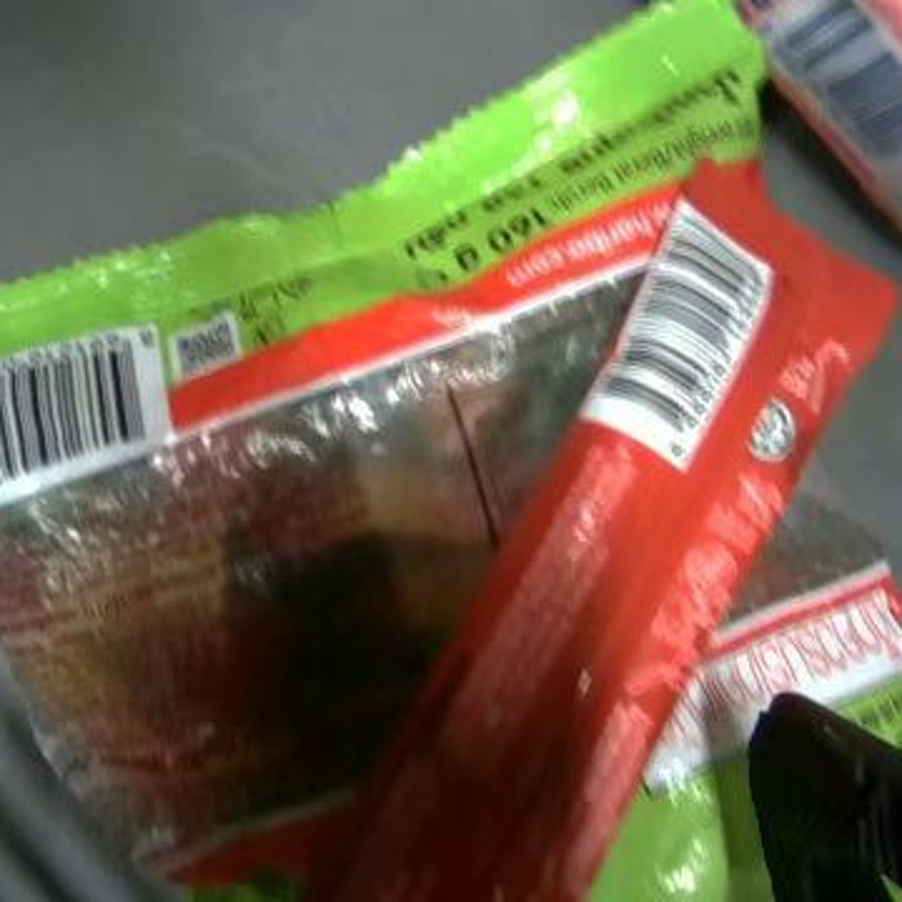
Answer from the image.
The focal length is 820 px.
Q1. How far does the hand need to go straight ahead to be even with the barcode label at (x=705, y=289)? A rough figure will do.
A1. 0.03 meters ahead.

Q2. How far left or right of the fingertips is the barcode label at (x=705, y=289)? A rough figure will do.
A2. It comes to 0.05 meters right.

Q3. Where does the red stick sachet at (x=497, y=793) sit, left or right, with respect to the gripper?
A3. Looks like right.

Q4. Along the viewing direction, how far away is the red stick sachet at (x=497, y=793)? A rough figure will do.
A4. About 0.09 meters from the camera.

